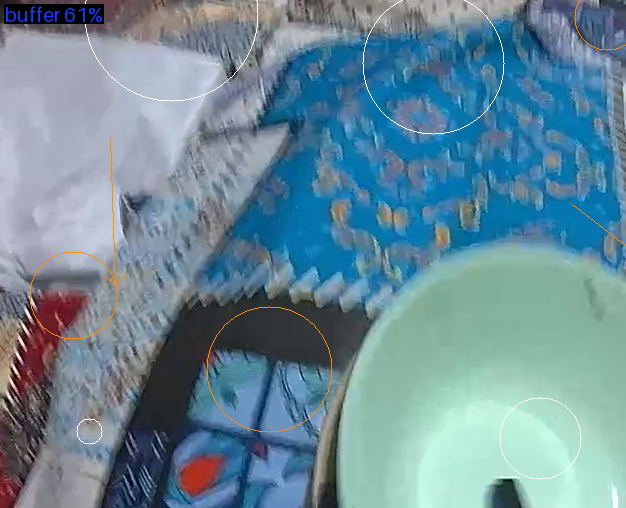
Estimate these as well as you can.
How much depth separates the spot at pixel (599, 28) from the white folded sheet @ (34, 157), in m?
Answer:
~0.106 m
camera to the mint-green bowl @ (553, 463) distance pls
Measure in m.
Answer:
~0.145 m
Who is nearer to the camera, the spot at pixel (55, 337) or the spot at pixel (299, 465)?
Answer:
the spot at pixel (299, 465)
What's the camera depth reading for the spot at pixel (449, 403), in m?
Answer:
~0.145 m
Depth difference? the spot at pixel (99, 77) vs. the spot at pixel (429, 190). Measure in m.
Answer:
~0.245 m
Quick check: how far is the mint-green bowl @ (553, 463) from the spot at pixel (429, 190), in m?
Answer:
~0.139 m
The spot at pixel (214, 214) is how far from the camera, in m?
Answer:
~0.296 m
